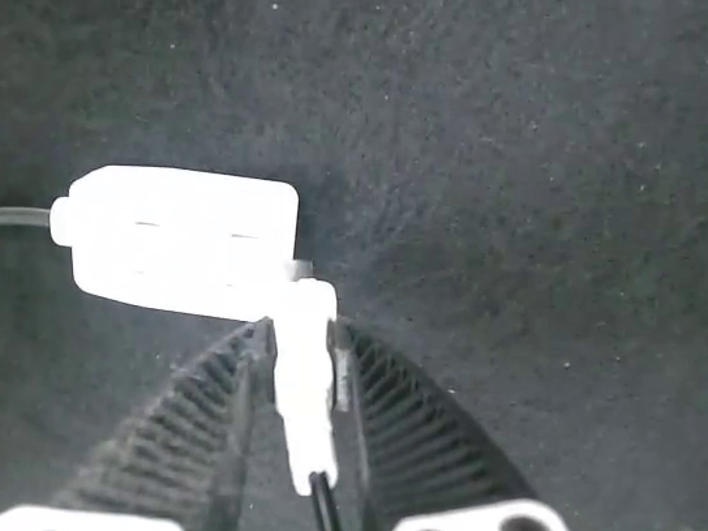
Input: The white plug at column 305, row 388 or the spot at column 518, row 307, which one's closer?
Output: The white plug at column 305, row 388, it seems.
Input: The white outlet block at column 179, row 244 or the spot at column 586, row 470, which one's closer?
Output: The white outlet block at column 179, row 244, it seems.
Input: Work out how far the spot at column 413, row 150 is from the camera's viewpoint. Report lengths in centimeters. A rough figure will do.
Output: 14 centimeters.
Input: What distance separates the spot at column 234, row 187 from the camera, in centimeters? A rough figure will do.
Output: About 13 centimeters.
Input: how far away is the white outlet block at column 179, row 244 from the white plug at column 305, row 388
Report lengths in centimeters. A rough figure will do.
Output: My estimate is 4 centimeters.
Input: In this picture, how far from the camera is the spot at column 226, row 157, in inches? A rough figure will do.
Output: 5 inches from the camera.
